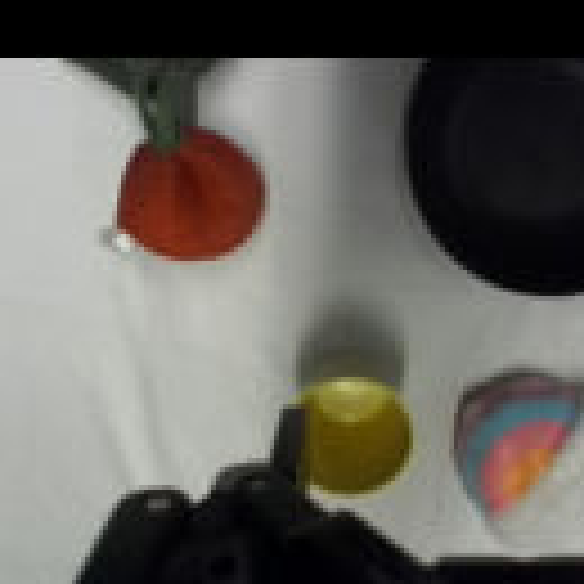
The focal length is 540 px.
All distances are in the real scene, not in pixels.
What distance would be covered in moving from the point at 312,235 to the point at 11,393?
0.851 feet

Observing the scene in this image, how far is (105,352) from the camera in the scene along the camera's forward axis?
1.378 ft

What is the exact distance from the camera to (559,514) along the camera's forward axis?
1.077 ft

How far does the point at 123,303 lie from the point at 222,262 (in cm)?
7.9

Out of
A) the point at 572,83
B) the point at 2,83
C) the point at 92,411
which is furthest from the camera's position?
the point at 92,411

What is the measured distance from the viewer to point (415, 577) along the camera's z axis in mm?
74

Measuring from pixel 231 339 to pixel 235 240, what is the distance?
0.287 feet

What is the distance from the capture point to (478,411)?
0.37 m

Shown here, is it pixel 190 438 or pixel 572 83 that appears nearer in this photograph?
pixel 572 83

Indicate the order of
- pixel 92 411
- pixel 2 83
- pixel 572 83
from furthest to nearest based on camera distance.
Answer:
1. pixel 92 411
2. pixel 2 83
3. pixel 572 83

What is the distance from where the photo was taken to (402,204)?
1.213 feet

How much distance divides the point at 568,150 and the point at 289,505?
12.89 inches

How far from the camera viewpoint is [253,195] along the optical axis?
35.6 cm

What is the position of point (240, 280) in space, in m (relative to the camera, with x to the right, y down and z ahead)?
(-0.036, -0.007, 0.396)

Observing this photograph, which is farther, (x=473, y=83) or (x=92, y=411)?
(x=92, y=411)

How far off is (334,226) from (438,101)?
0.10m

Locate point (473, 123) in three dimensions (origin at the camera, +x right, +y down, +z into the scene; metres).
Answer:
(0.116, -0.107, 0.346)

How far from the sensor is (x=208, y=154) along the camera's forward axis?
331 mm

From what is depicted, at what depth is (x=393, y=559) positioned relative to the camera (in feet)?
0.26

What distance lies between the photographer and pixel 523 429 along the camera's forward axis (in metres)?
0.34

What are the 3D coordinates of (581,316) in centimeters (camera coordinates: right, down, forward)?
(20.7, 1.7, 36.7)

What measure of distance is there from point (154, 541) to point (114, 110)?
1.130 feet

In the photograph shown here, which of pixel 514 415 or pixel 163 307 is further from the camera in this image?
pixel 163 307
